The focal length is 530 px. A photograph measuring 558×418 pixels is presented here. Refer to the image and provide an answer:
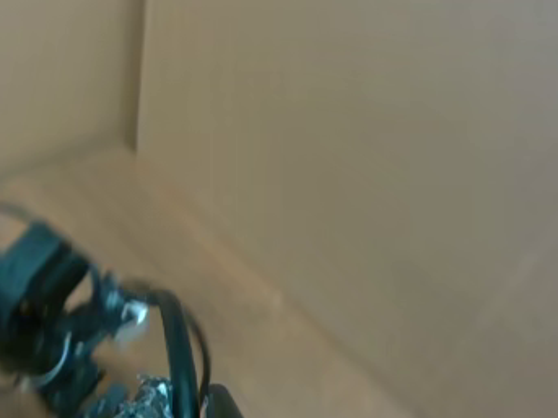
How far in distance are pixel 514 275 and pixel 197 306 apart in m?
0.427

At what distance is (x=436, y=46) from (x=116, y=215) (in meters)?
0.594

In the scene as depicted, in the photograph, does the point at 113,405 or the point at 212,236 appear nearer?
the point at 113,405

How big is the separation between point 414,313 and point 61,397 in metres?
0.429

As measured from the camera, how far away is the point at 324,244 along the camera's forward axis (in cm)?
75.4

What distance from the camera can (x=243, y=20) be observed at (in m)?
0.712

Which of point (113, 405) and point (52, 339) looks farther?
point (113, 405)

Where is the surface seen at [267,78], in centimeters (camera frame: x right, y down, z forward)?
(-1.8, -17.5, 71.8)

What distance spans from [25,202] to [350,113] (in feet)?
1.940

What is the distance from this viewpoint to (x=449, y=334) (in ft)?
2.157

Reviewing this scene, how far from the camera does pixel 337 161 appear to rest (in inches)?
26.95

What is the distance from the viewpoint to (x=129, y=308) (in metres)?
0.512

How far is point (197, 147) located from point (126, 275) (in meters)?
0.249

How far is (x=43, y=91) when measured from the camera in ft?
2.889

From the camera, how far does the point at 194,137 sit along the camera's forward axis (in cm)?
88.9

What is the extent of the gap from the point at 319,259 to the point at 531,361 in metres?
0.286

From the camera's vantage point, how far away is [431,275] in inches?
25.47

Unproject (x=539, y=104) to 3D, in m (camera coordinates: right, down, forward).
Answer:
(0.223, -0.091, 0.499)

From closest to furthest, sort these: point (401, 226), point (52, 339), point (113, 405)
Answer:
point (52, 339) → point (113, 405) → point (401, 226)

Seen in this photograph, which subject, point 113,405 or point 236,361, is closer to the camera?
point 113,405

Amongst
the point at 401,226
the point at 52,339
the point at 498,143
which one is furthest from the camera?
the point at 401,226

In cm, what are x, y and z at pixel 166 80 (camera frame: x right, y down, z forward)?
(-19.4, -22.1, 89.2)

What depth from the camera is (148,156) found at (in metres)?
1.020
